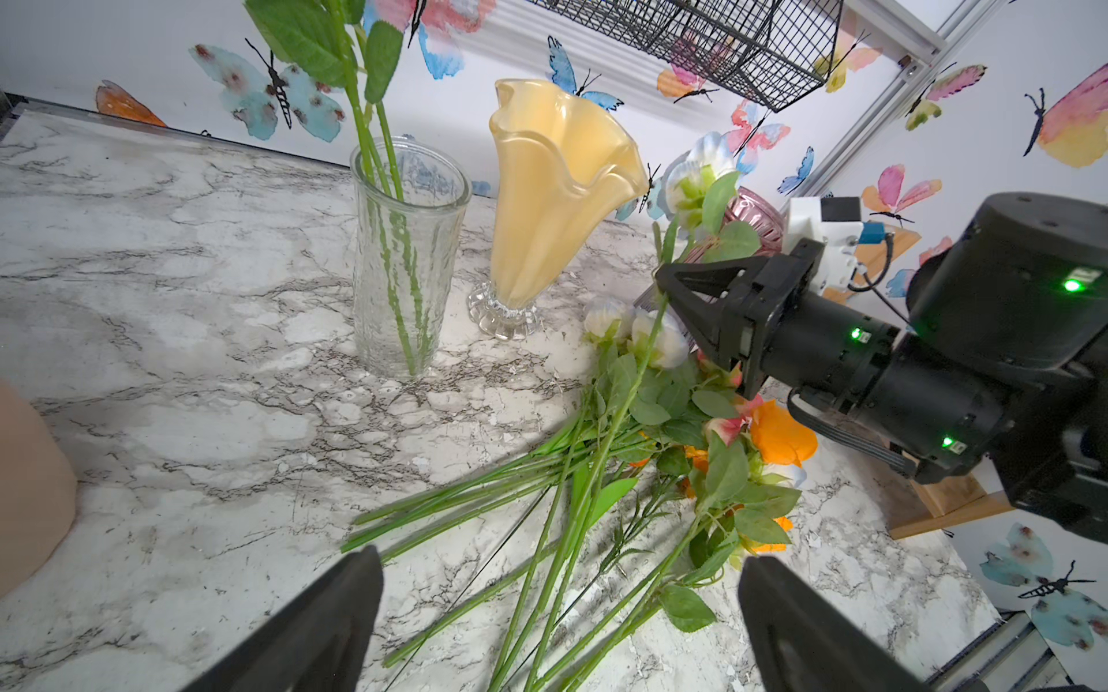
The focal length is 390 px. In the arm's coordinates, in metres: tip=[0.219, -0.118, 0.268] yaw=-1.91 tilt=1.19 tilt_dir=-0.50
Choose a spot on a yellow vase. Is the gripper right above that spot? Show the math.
Yellow vase: at (582, 191)
Spot straight below the gripper: (422, 653)
Gap right in the image ≈ 0.038 m
Gap up in the image ≈ 0.268 m
Image right, in the arm's axes = (cos(yaw), sin(yaw)) = (cos(-1.91), sin(-1.91)) = (-0.333, -0.943)
Image up, in the arm's axes = (-sin(yaw), cos(yaw)) = (0.943, -0.333)
Move = gap right · image right + gap up · image up = 0.038 · (-0.333, -0.943) + 0.268 · (0.943, -0.333) = (0.240, -0.125) m
New position = tip + move = (0.219, -0.118) + (0.240, -0.125) = (0.459, -0.243) m
Distance to move = √(0.240² + (-0.125)²) = 0.271 m
Lined up (within 0.02 m)? 0.271 ≥ 0.02, so no
